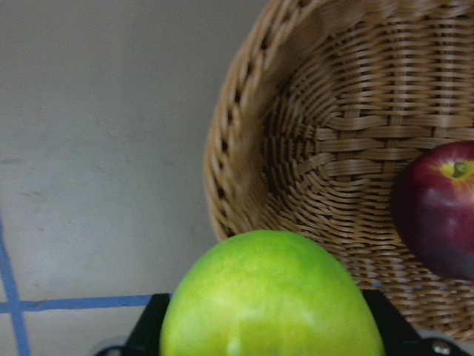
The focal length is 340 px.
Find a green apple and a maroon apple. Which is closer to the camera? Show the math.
Green apple: at (267, 293), depth ≈ 13.0 cm
Maroon apple: at (432, 199), depth ≈ 20.4 cm
Comparison: 13.0 < 20.4
Answer: green apple
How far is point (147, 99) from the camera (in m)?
0.23
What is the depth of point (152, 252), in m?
0.27
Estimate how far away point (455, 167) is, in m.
0.20
